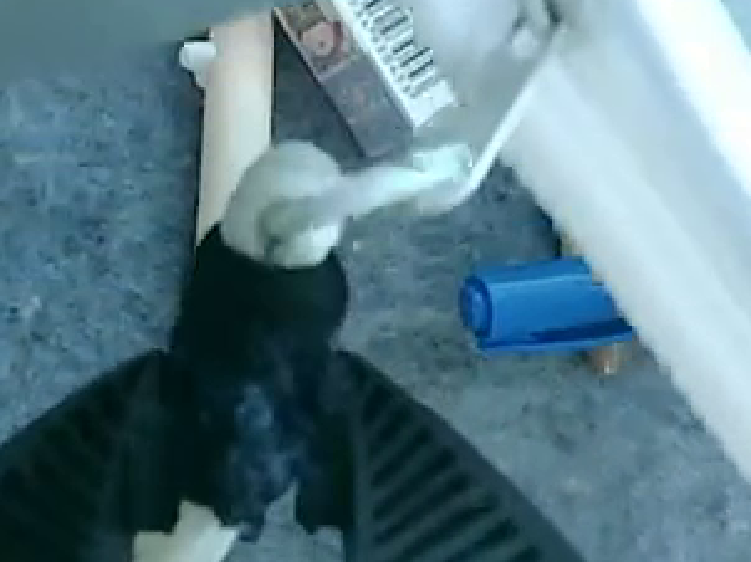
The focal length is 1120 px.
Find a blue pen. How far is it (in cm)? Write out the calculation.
Position in the image: (545, 307)
Opposite edges: (540, 261), (550, 350)
Span in pixels = √((550 - 540)² + (350 - 261)²) = 90 px
Real span ≈ 1.5 cm
Distance = focal length · real span / span in pixels = 1120 · 1.5 / 90 = 18.7 cm
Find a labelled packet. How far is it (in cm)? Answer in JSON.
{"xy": [371, 46], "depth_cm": 19.0}
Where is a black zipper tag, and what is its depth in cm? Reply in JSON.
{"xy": [254, 344], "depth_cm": 11.7}
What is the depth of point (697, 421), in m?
0.194
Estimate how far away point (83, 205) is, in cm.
19.2
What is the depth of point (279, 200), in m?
0.114
